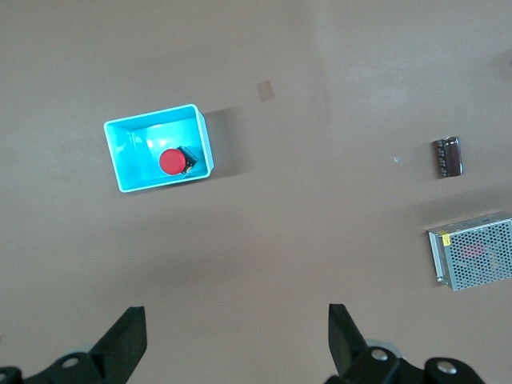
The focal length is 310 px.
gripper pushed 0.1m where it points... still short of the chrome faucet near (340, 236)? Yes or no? Not in the image.
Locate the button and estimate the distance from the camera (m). (171, 162), 0.455m
